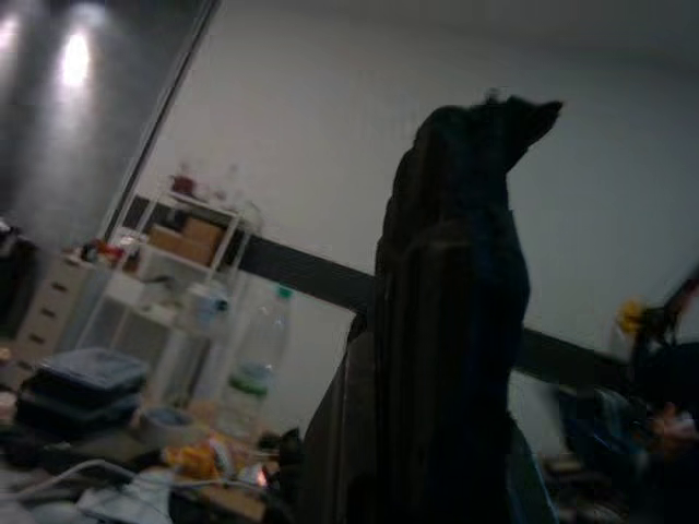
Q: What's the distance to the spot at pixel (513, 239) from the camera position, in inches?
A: The camera is 2.6 in from the spot at pixel (513, 239).
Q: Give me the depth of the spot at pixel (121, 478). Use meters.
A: Looks like 0.489 m.
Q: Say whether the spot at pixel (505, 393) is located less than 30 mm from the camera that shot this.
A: no
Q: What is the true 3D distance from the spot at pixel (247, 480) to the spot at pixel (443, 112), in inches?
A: Straight line: 24.2 in.
